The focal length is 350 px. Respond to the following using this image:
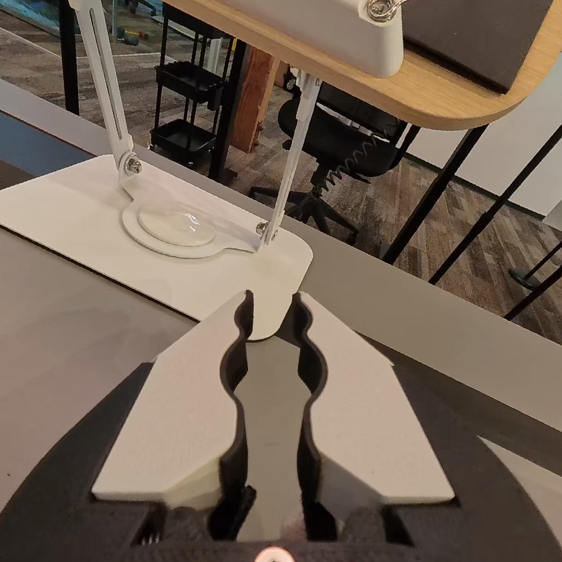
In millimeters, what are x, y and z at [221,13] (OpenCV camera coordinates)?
(-27, -119, 180)

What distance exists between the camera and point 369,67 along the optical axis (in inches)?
6.69

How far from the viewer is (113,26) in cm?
366.9

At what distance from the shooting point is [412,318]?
1.076 ft

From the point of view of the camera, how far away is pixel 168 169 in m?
0.392

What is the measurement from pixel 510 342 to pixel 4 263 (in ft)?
1.418

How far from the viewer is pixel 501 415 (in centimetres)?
26.2

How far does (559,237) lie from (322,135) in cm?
368.3

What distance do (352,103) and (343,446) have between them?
194.5 centimetres

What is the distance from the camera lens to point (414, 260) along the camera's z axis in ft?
7.381

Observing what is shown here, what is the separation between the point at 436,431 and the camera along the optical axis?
2.85 inches

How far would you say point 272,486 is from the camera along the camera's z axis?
6.41 inches

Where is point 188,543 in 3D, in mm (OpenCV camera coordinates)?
(-14, 40, 47)

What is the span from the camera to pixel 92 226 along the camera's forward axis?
0.885ft

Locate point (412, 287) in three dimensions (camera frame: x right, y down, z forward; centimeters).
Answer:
(14.0, 1.2, 37.5)
